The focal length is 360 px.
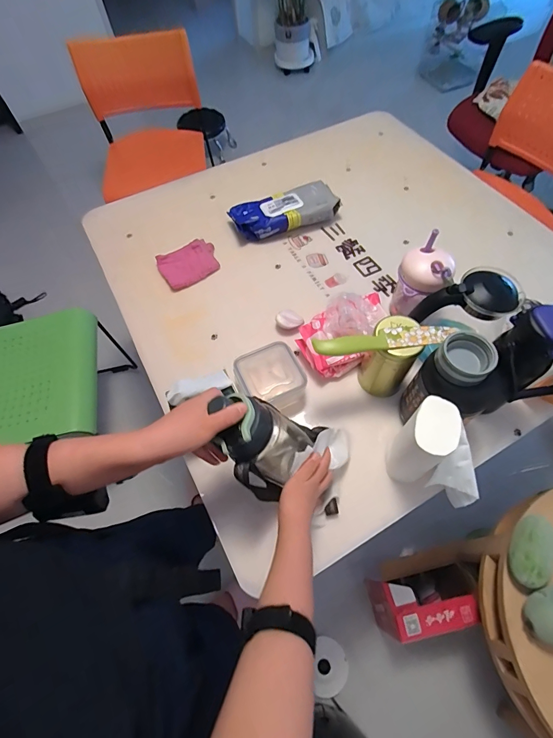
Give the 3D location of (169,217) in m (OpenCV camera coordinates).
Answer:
(-0.276, -0.391, 0.936)

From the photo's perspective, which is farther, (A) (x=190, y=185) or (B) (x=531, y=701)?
(A) (x=190, y=185)

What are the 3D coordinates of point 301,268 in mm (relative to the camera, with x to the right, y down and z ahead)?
(60, -238, 853)

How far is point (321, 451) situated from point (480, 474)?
1185 mm

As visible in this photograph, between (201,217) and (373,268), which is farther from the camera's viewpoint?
(201,217)

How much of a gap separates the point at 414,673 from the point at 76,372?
4.675 ft

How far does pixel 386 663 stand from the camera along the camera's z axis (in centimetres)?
113.6

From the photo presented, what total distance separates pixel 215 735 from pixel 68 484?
0.819ft

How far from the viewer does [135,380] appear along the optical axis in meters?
1.520

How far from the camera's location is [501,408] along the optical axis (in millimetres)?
659

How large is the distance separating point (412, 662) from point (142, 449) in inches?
48.64

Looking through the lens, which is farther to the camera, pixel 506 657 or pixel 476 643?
pixel 476 643

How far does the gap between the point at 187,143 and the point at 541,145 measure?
1402mm

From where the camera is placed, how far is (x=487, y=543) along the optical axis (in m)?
0.876

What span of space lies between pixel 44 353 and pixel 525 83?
181.0 cm

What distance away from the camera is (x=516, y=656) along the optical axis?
717mm

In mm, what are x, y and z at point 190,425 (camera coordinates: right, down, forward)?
(-98, 65, 414)

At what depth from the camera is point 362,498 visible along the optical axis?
596mm

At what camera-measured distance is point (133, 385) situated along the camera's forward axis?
1513mm

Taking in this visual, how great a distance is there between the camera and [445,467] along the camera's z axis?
0.535m

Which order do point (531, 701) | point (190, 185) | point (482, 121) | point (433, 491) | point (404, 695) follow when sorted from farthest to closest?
point (482, 121)
point (404, 695)
point (190, 185)
point (531, 701)
point (433, 491)

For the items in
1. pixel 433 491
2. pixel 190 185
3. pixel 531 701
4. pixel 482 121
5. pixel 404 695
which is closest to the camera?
pixel 433 491

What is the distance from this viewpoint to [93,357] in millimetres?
1227
